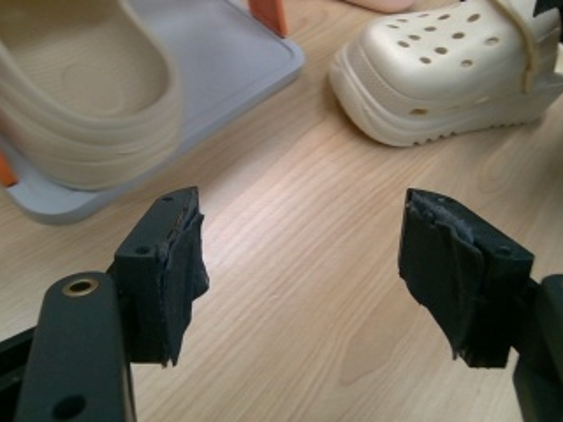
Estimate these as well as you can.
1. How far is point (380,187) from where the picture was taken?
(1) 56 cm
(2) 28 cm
(2)
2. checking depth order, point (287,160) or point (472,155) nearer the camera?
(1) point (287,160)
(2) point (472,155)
(1)
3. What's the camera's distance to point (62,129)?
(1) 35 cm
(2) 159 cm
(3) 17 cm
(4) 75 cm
(3)
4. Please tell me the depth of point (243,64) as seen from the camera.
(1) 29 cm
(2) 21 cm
(1)
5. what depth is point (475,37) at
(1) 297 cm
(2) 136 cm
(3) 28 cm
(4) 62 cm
(3)
